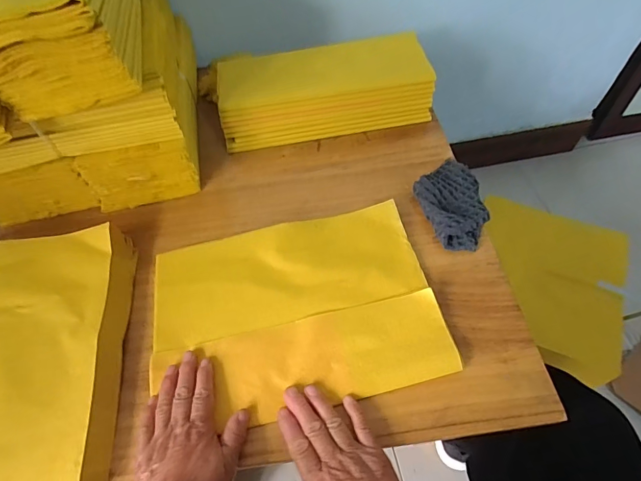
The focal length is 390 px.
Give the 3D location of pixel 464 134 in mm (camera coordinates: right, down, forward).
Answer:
(382, -283, 1033)

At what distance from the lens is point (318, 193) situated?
0.551 metres

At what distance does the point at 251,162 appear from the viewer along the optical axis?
1.927 ft

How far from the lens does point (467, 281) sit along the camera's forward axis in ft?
1.515

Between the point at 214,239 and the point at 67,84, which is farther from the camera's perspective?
the point at 214,239

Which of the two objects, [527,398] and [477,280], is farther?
[477,280]

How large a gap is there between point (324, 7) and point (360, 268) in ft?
1.830

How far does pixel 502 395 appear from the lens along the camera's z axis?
39.4 cm

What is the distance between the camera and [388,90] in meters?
0.590

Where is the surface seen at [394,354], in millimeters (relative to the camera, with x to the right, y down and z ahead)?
(78, 121, 412)

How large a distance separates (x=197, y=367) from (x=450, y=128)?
875mm

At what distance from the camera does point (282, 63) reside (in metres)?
0.601

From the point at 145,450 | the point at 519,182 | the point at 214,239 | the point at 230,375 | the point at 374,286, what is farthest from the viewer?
the point at 519,182

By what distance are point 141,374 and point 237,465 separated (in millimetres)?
147

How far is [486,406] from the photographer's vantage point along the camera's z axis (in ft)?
1.277

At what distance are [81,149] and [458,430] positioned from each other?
53.3cm

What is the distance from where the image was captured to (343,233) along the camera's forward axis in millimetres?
497

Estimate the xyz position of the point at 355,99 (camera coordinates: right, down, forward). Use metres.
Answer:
(0.054, -0.215, 0.594)

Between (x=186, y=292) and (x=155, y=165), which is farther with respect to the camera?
(x=155, y=165)

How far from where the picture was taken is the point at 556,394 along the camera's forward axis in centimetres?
38.8

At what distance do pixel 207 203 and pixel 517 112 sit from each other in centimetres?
85.4

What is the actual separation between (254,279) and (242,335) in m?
0.071

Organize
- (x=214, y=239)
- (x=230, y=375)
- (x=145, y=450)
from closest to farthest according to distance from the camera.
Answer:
(x=145, y=450), (x=230, y=375), (x=214, y=239)
